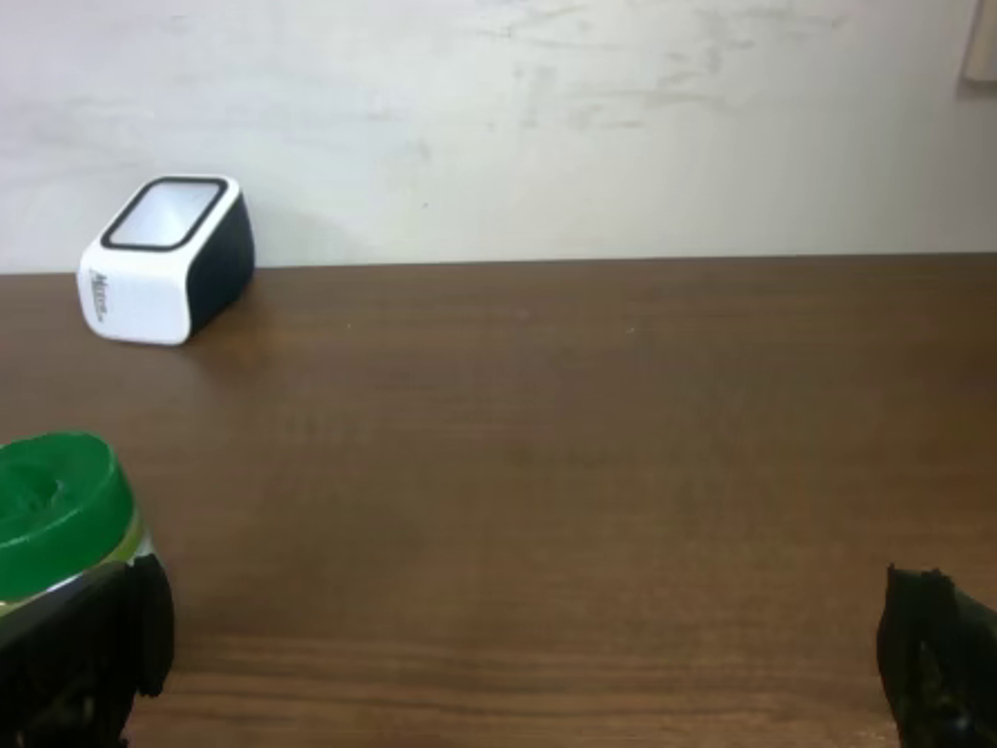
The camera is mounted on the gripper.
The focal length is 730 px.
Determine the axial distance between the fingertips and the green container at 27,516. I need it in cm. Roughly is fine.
Approx. 12 cm.

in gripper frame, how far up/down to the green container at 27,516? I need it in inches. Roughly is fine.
3 in down.

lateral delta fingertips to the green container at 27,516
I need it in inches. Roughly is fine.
6 in left.

